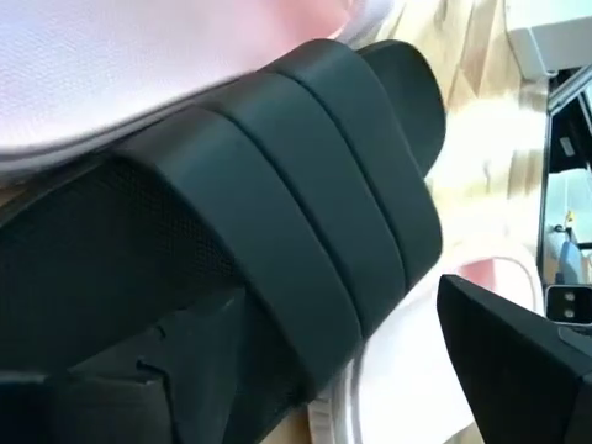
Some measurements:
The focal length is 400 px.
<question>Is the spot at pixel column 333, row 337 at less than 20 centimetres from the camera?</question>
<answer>Yes.</answer>
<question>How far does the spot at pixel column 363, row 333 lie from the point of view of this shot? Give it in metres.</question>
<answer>0.130 metres.</answer>
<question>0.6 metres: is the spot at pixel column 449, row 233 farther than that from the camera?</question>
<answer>No.</answer>
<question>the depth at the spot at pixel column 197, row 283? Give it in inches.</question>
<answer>4.2 inches.</answer>
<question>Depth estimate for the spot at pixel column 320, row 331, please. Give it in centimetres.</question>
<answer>11.8 centimetres.</answer>
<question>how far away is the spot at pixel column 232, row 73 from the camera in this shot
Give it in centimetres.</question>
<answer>13.8 centimetres.</answer>
